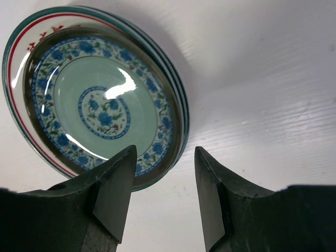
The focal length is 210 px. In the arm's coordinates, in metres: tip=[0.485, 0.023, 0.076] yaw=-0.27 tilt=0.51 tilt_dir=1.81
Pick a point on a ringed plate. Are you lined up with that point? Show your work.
Ringed plate: at (12, 79)
Going straight down, the gripper lands at: (173, 135)
Error right in the image ≈ -0.152 m
Error up in the image ≈ 0.040 m
Image right, in the arm's axes = (cos(yaw), sin(yaw)) = (cos(-0.27), sin(-0.27)) = (0.964, -0.267)
Image up, in the arm's axes = (-sin(yaw), cos(yaw)) = (0.267, 0.964)
Move = error right · image right + error up · image up = -0.152 · (0.964, -0.267) + 0.040 · (0.267, 0.964) = (-0.136, 0.079) m
Target = tip + move = (0.485, 0.023) + (-0.136, 0.079) = (0.349, 0.102) m
Distance to move = √((-0.136)² + 0.079²) = 0.157 m
Lined up (within 0.02 m)? 0.157 ≥ 0.02, so no
